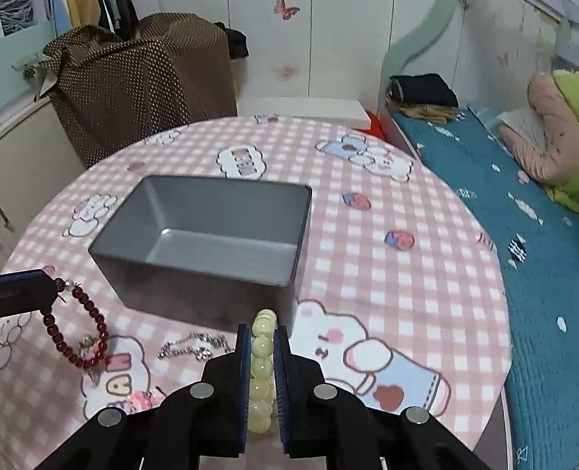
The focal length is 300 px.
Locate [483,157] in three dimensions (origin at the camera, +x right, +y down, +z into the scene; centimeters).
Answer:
(80.2, -33.0, 101.7)

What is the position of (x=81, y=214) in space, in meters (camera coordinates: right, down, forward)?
(-0.254, -0.030, 0.306)

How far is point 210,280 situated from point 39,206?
36.16 inches

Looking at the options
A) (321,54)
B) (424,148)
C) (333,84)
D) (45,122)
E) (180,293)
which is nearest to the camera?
(180,293)

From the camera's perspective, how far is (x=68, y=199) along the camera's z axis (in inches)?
13.02

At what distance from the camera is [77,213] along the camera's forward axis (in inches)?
12.10

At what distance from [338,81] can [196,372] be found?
1.537 metres

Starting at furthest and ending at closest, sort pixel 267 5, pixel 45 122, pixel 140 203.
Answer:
pixel 267 5 > pixel 45 122 > pixel 140 203

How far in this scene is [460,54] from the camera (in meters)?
1.179

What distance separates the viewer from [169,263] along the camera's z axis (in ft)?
0.819

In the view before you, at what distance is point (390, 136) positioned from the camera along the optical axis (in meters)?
1.287

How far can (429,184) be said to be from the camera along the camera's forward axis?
348 mm

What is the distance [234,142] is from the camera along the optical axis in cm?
41.5

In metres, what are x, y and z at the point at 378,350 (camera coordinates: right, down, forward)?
(0.066, 0.081, 0.197)

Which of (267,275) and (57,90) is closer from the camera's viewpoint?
(267,275)

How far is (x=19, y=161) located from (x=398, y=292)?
986mm

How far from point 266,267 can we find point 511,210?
936 mm

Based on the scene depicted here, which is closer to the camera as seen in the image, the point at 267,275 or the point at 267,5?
the point at 267,275

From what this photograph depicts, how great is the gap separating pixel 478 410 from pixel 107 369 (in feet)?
0.912

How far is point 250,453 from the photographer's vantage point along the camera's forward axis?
0.475ft

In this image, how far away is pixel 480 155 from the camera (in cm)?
102.3

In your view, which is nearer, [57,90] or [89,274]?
[89,274]

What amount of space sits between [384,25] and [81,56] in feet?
4.297
